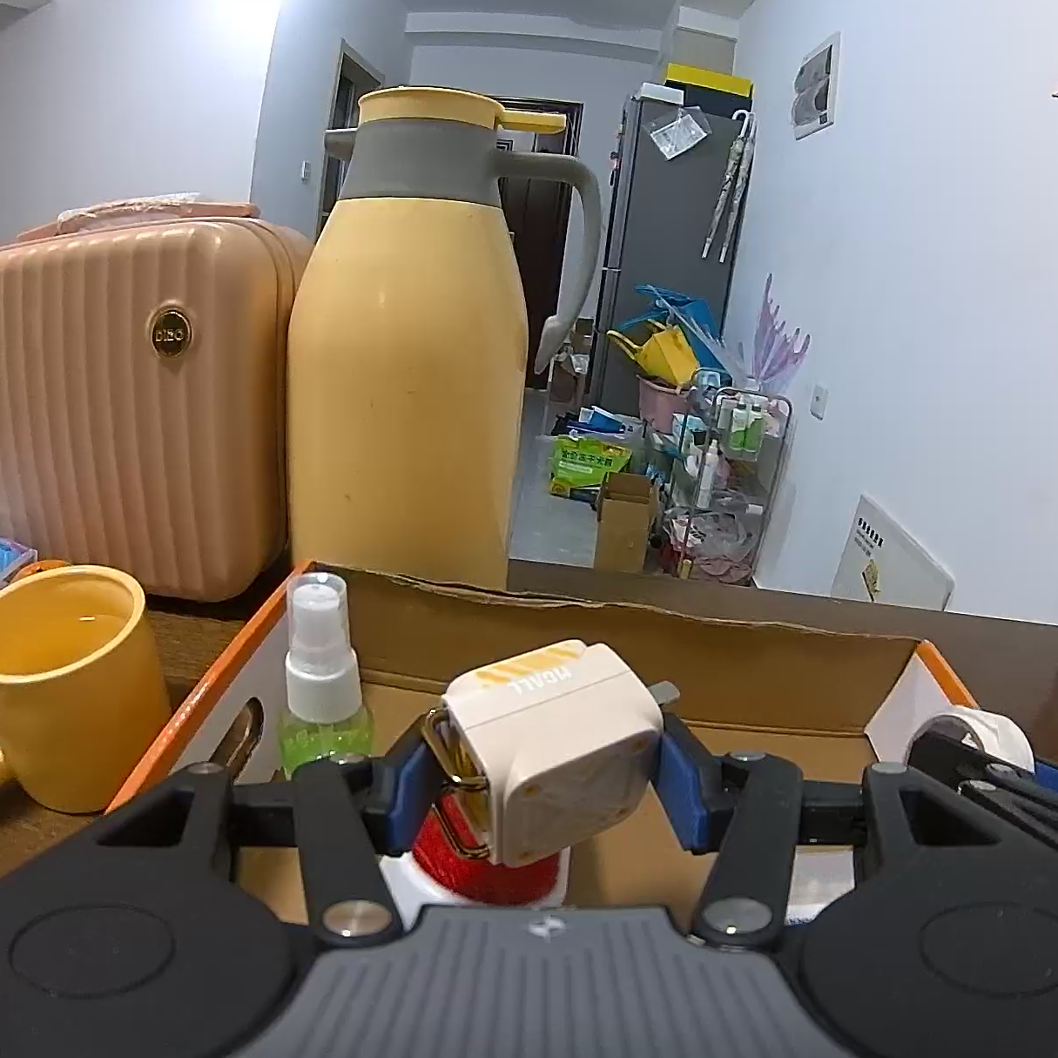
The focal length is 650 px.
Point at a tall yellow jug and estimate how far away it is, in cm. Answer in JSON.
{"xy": [409, 320], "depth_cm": 30.0}
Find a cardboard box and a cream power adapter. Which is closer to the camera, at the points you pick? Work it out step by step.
Cardboard box: at (627, 501), depth ≈ 203.6 cm
Cream power adapter: at (549, 736), depth ≈ 12.3 cm
Comparison: 12.3 < 203.6
Closer: cream power adapter
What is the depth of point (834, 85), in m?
1.420
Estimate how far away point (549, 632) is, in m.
0.317
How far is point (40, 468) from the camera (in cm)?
31.1
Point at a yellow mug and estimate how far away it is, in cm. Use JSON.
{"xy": [65, 677], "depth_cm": 19.5}
